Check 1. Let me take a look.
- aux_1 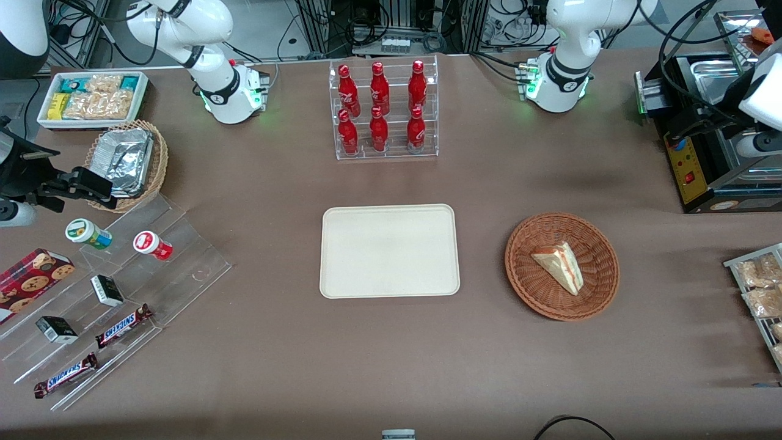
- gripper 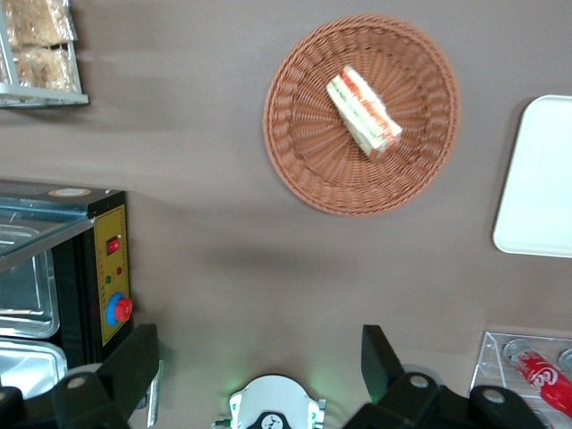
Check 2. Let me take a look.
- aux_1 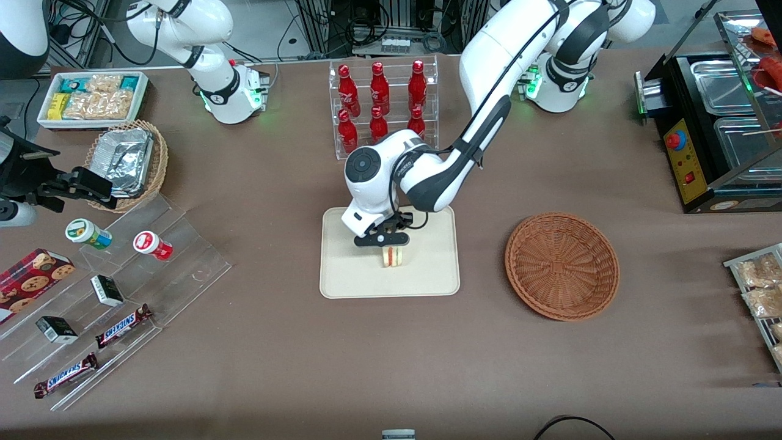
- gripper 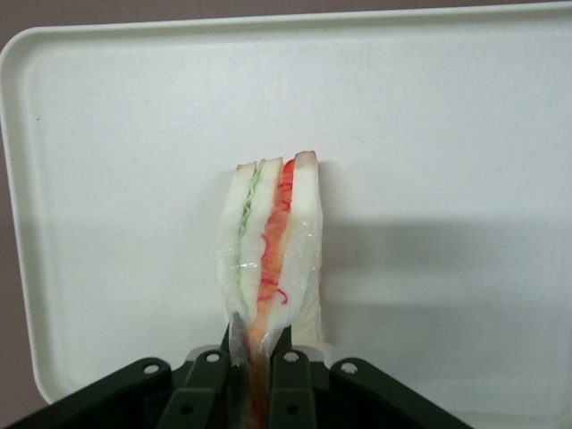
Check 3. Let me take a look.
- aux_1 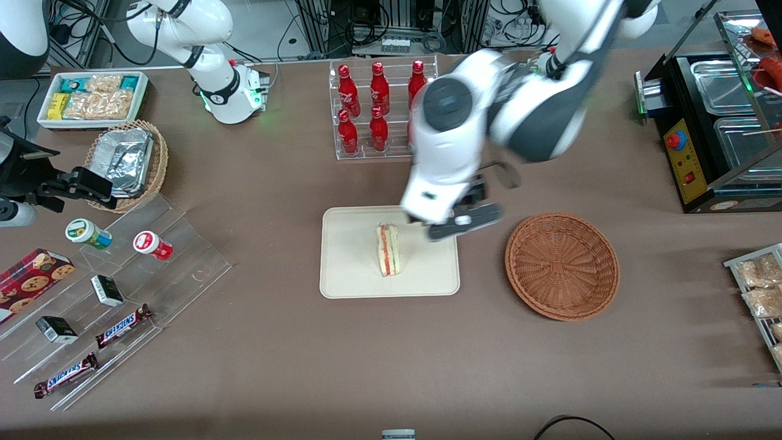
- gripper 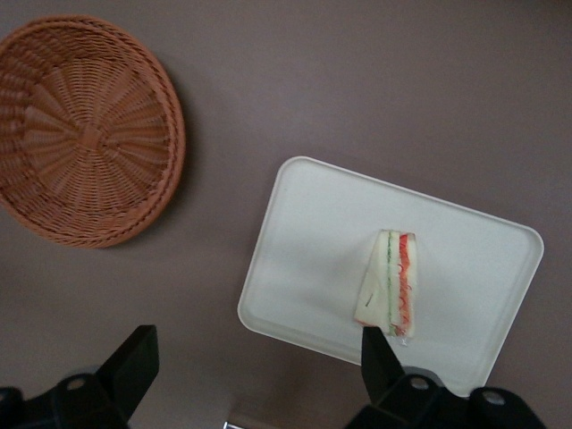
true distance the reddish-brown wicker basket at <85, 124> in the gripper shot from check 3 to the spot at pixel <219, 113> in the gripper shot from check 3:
189 millimeters
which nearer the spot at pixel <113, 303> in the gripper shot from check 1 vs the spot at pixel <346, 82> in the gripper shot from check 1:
The spot at pixel <346, 82> in the gripper shot from check 1
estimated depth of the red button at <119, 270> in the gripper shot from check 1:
617 millimeters
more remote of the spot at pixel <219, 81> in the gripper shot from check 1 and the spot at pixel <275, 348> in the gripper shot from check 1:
The spot at pixel <275, 348> in the gripper shot from check 1
